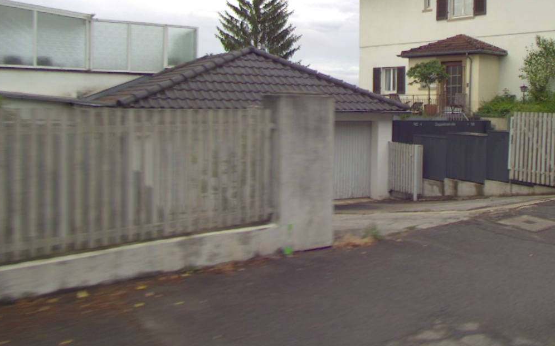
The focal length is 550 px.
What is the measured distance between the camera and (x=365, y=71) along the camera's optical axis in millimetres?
27144

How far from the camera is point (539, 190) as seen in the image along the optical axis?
10.7 meters

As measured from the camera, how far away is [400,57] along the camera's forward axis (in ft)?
83.0

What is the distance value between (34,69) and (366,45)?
52.8 feet

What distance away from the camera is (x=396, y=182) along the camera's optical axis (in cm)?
1426

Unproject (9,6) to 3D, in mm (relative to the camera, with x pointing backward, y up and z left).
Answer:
(-15870, 4611, 7667)

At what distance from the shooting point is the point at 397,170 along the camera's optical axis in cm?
1419

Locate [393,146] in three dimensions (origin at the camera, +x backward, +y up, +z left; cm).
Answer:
(-1422, 66, -302)

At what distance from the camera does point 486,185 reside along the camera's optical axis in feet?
39.0

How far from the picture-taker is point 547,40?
20802 millimetres

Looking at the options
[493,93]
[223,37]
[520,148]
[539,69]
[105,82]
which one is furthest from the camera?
[223,37]

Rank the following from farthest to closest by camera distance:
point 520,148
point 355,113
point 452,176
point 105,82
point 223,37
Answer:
point 223,37 → point 105,82 → point 355,113 → point 452,176 → point 520,148

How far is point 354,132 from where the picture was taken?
560 inches

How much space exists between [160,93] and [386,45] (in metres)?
16.8

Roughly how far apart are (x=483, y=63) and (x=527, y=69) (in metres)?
1.68

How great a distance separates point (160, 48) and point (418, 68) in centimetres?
916

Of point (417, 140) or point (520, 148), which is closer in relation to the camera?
point (520, 148)

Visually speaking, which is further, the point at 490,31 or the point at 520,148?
the point at 490,31

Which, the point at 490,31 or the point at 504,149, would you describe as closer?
the point at 504,149

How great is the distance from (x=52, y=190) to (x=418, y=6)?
895 inches

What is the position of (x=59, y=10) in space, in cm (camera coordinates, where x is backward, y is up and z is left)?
(-1631, 463, 642)

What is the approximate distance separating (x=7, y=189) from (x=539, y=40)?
2016cm

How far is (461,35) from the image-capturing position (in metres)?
22.4
